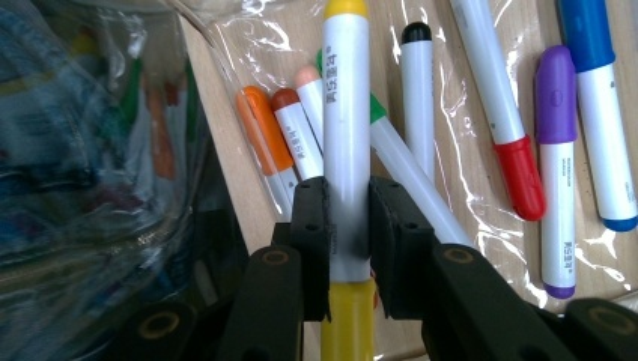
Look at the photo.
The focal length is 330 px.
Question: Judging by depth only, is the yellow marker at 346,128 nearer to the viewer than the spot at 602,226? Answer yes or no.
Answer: Yes.

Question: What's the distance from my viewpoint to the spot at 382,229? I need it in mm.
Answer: 86 mm.

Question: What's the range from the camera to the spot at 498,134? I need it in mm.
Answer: 166 mm.

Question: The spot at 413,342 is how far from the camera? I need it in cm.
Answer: 20.8 cm.

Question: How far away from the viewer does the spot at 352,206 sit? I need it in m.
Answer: 0.101 m.

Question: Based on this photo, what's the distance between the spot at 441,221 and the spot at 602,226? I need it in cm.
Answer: 10.1 cm.

